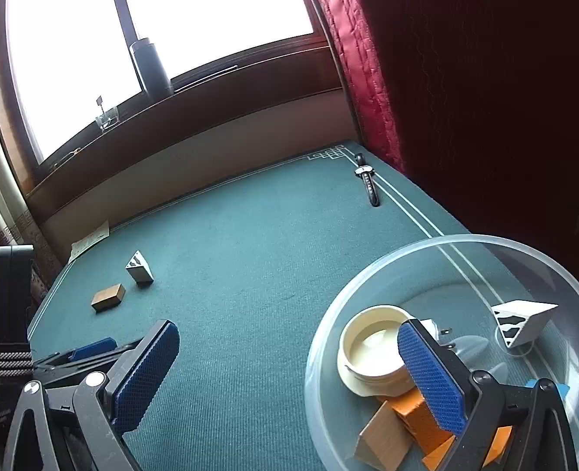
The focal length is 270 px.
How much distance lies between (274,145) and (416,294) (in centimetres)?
49.6

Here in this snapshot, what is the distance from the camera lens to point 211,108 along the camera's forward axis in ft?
1.81

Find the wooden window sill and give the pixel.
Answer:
(187, 93)

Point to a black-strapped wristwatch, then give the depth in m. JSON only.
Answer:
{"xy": [368, 181], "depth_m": 0.367}

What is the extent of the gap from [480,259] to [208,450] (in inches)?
10.91

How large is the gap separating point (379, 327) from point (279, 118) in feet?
1.76

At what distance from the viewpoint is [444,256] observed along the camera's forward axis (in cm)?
20.8

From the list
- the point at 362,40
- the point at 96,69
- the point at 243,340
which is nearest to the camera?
the point at 243,340

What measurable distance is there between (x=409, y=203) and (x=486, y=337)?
20.6cm

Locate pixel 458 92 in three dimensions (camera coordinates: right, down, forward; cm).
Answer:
(27.4, -23.4, 32.6)

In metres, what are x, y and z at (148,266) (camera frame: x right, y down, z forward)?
(-0.226, 0.048, 0.385)

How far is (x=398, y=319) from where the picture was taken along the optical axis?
0.516ft

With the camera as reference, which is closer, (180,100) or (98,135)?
(180,100)

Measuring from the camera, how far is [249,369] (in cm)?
19.9

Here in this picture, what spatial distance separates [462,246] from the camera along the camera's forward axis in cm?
20.2

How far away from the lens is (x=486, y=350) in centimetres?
14.4

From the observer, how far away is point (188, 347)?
233 millimetres

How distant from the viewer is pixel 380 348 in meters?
0.15

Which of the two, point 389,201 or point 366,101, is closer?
point 389,201
